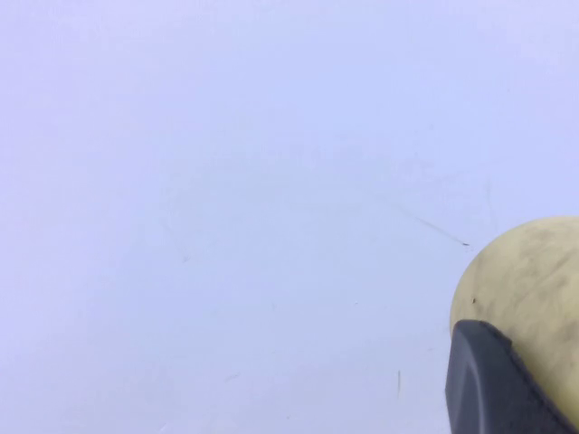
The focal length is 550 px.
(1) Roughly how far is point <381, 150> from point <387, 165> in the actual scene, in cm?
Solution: approximately 1.5 centimeters
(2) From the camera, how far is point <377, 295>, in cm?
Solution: approximately 52.7 centimeters
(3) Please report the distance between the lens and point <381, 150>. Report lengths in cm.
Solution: approximately 52.9 centimeters
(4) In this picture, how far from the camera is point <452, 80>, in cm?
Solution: approximately 54.3 centimeters
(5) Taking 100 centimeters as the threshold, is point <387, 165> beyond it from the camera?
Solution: no
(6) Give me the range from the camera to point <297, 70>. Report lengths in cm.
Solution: approximately 51.0 centimeters
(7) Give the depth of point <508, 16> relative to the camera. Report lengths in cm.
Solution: approximately 53.8 centimeters
